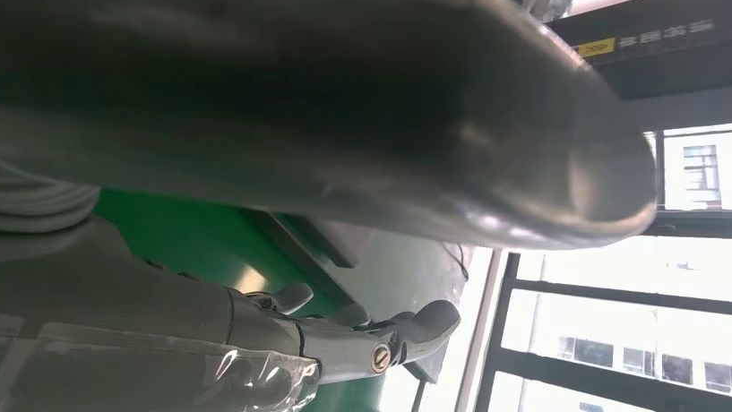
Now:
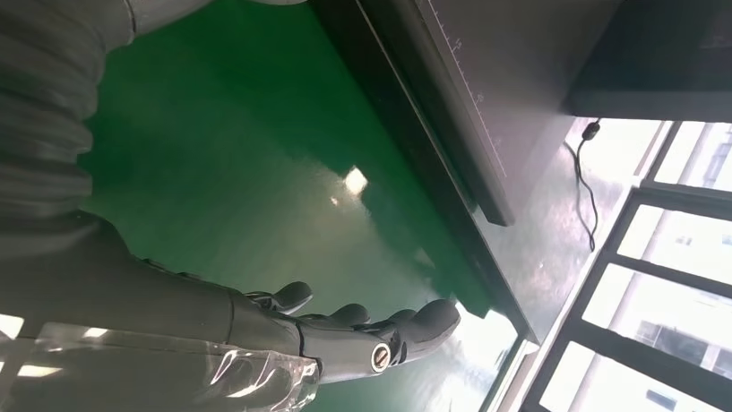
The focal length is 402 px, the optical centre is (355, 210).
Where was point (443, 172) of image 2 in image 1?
[276, 224]
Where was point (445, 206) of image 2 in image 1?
[295, 259]
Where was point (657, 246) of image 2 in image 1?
[549, 265]
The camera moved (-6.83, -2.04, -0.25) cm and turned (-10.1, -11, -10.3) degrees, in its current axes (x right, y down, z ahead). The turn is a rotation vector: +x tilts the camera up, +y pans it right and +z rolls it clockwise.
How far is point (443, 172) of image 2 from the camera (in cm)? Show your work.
Match in image 1: (276, 224)
Lens distortion: small
Corrected for the turn = (276, 224) rotated by (10.1, 11, 10.3) degrees = (359, 146)
Disparity in x = 359 − 443 = -84 px
Pixels from centre = 359 − 355 = 4 px
Depth = (focal length × move right − pixels from centre × move ahead) / disparity = (402 × (-6.83) − 4 × (-0.25)) / (-84) = (-2745.66 − (-1)) / (-84) = -2744.66 / (-84) = 32.7 cm
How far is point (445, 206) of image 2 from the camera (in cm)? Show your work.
Match in image 1: (295, 259)
Lens distortion: small
Corrected for the turn = (295, 259) rotated by (10.1, 11, 10.3) degrees = (371, 183)
Disparity in x = 371 − 445 = -74 px
Pixels from centre = 371 − 355 = 16 px
Depth = (focal length × move right − pixels from centre × move ahead) / disparity = (402 × (-6.83) − 16 × (-0.25)) / (-74) = (-2745.66 − (-4)) / (-74) = -2741.66 / (-74) = 37.0 cm
